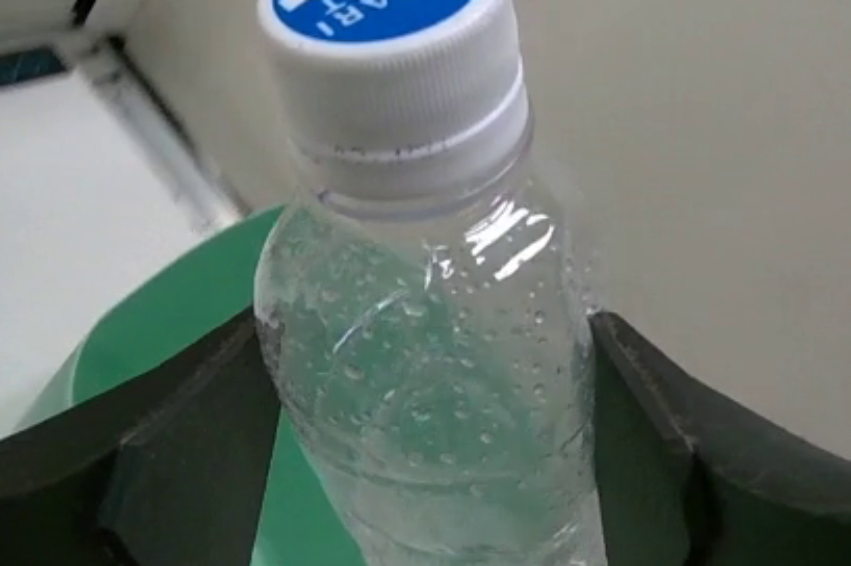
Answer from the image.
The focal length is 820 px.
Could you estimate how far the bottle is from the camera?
That's 11.6 centimeters.
